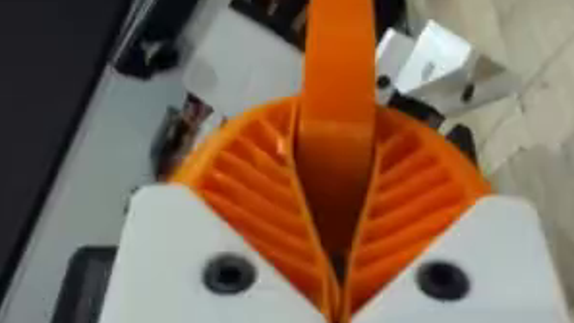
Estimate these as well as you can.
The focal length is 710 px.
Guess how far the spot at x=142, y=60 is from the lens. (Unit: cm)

41.6 centimeters

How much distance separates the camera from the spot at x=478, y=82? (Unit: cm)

33.9 centimeters

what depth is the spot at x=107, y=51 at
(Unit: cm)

307.9 centimeters

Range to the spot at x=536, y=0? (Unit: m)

0.602 meters

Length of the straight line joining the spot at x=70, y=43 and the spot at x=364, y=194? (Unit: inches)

118.7 inches

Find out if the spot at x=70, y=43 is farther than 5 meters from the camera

no

